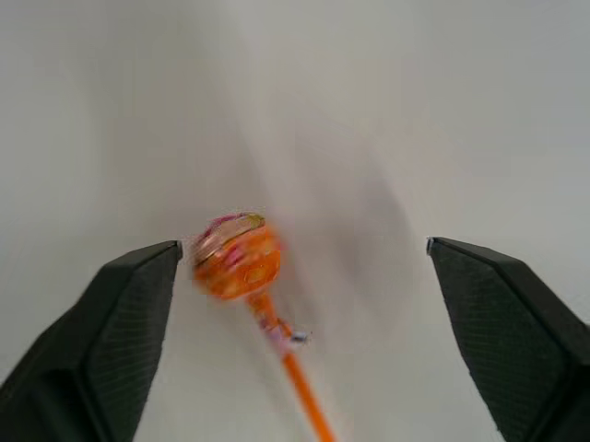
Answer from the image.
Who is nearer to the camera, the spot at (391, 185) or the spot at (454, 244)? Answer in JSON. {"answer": "spot at (454, 244)"}
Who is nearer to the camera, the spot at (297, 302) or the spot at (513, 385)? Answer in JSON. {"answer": "spot at (513, 385)"}
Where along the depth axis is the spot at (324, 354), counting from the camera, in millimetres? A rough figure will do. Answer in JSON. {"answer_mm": 112}
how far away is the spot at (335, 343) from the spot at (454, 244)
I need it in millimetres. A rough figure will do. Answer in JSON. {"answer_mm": 48}
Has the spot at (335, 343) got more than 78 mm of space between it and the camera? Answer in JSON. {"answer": true}
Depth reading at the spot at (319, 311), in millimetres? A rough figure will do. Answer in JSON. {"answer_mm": 114}
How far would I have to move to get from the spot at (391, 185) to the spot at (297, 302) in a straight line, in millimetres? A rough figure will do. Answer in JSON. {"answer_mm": 48}
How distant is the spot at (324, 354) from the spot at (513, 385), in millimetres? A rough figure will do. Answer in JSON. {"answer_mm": 55}
